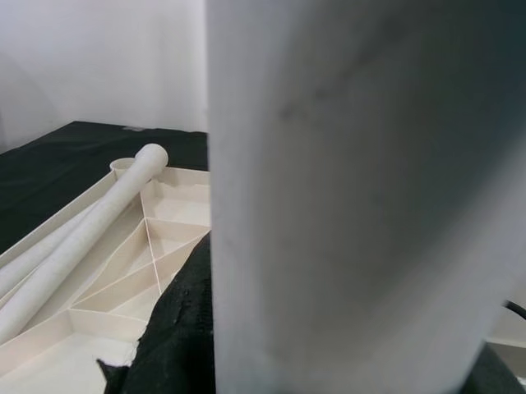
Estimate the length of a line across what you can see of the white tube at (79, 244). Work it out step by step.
Physical size ~ 2.7 cm
Opposite edges: (69, 235), (88, 251)
Size in the image = sqrt((88 - 69)**2 + (251 - 235)**2) = 25 px
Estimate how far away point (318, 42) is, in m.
0.044
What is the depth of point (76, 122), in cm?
77.8
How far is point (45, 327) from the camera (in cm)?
28.5
